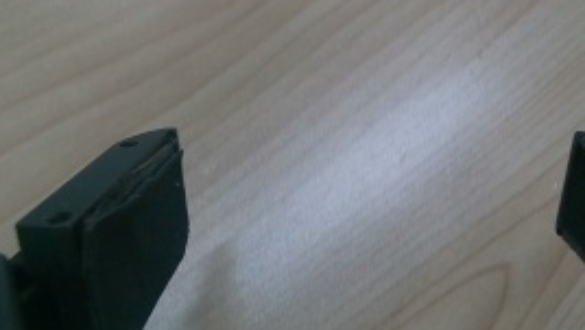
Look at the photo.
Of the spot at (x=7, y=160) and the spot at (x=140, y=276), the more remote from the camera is the spot at (x=7, y=160).
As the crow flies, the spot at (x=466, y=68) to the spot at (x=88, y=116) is 121 mm.
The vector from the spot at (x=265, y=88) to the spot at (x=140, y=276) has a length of 83 mm.
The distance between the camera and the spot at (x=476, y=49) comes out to 159 mm.
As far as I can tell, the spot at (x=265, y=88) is 153 mm from the camera.
